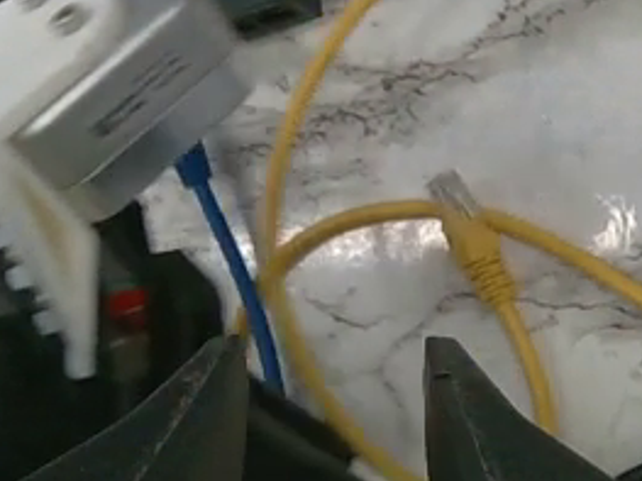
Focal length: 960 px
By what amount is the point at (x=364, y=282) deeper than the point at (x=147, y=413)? Approximately 21.3 cm.
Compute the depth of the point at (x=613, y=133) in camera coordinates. Approximately 28.9 cm.
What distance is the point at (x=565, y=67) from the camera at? Approximately 29.8 cm.
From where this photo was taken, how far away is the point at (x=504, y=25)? Approximately 30.9 cm.
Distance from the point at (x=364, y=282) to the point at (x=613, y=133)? Approximately 9.5 cm.
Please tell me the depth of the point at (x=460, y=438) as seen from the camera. Approximately 10.3 cm.
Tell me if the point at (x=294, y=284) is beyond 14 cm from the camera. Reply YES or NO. YES.
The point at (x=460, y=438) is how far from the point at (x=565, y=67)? Approximately 21.8 cm.
